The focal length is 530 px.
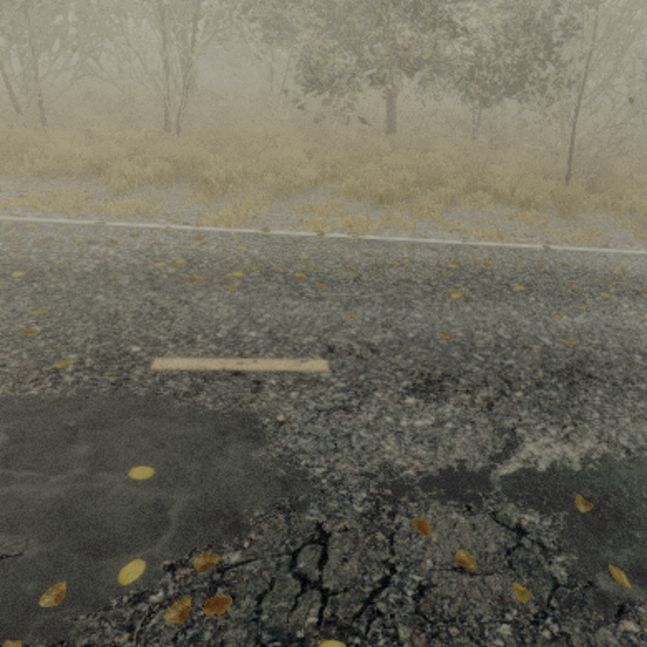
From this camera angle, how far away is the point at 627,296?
6.62 m

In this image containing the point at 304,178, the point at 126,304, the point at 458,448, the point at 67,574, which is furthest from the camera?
the point at 304,178

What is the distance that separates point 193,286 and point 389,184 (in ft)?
17.2

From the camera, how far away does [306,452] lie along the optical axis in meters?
3.97

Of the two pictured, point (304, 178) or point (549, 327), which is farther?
point (304, 178)

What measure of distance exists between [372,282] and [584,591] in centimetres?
414

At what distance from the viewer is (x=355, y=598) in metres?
3.05

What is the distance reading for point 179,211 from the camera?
897 cm

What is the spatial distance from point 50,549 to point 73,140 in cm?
1031

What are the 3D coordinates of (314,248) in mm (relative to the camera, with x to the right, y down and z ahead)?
(-96, -1075, 7493)

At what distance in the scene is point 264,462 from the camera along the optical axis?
152 inches

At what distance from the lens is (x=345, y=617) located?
2.96 m

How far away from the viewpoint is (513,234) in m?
9.01

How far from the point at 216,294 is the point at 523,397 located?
11.1 feet

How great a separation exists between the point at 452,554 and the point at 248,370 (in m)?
2.31

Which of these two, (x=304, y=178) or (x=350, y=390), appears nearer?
(x=350, y=390)

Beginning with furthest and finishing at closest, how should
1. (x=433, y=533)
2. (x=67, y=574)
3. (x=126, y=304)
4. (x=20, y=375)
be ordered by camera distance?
(x=126, y=304), (x=20, y=375), (x=433, y=533), (x=67, y=574)

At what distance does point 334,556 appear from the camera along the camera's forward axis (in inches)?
128

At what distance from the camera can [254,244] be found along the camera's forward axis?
746 cm

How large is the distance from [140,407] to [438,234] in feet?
19.7

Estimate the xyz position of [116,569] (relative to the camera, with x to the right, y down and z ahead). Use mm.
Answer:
(-1127, 1364, 3183)

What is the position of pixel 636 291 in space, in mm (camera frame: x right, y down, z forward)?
(4284, -444, 6794)

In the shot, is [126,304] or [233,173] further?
[233,173]
